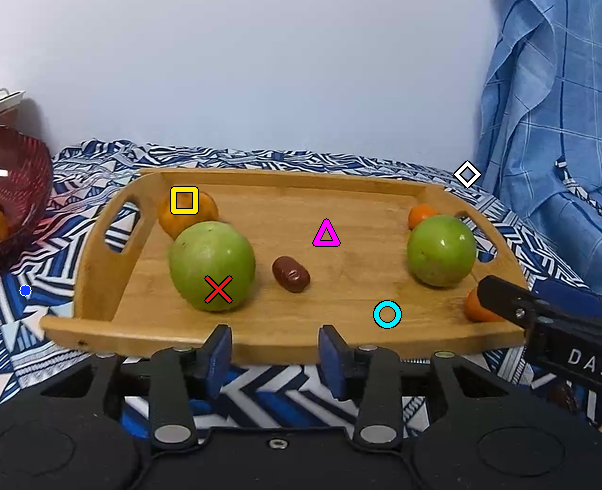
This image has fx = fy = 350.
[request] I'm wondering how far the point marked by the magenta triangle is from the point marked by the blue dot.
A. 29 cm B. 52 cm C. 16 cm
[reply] A
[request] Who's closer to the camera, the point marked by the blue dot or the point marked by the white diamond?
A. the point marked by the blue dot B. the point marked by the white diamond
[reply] A
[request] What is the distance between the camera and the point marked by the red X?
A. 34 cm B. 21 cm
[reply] B
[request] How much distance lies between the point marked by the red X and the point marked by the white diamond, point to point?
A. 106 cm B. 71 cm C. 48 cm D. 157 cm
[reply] B
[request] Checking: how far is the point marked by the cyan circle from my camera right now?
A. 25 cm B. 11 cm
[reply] A
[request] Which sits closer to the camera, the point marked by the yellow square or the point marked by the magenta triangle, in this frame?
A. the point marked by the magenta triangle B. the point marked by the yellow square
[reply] B
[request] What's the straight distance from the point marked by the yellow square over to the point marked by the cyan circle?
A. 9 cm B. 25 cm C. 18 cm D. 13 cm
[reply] C
